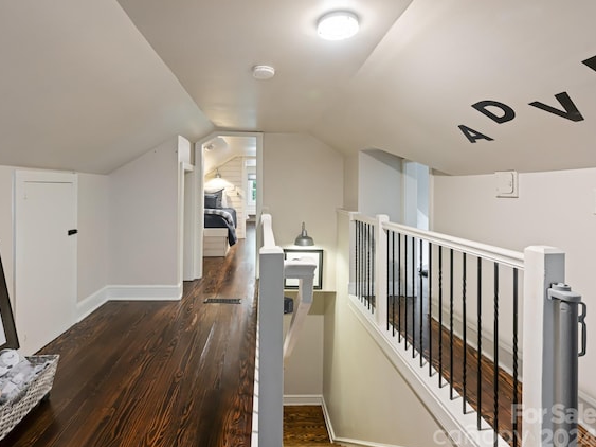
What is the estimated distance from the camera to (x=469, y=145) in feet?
8.06

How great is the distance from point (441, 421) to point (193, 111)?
10.6 ft

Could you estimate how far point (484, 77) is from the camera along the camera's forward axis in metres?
1.72

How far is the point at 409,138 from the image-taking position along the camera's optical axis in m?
2.96

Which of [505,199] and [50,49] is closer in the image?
[50,49]

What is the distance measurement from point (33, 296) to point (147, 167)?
1786 millimetres

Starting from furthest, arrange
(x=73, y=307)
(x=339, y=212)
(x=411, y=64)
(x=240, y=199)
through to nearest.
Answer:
(x=240, y=199) → (x=339, y=212) → (x=73, y=307) → (x=411, y=64)

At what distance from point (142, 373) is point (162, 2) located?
89.0 inches

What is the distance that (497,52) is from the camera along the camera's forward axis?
1.54 meters

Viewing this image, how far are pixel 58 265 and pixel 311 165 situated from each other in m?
3.22

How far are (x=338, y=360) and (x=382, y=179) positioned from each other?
2344 mm

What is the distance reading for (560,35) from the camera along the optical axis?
1.30 metres

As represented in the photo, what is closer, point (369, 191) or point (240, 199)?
point (369, 191)

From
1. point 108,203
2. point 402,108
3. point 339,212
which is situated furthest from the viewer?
point 339,212

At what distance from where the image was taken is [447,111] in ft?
7.19

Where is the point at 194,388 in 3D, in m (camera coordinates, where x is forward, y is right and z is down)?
(2.24, -0.67, 1.05)

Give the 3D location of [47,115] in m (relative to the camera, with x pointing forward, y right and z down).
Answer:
(1.93, -1.45, -0.62)

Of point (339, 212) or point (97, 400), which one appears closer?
point (97, 400)

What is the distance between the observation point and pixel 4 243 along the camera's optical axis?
220cm

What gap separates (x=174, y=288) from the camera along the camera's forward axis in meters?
3.96

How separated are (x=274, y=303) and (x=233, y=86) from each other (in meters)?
1.97

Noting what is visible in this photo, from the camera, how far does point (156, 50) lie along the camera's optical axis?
6.45 ft

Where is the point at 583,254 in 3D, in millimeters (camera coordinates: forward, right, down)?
(1988, 1555, 167)
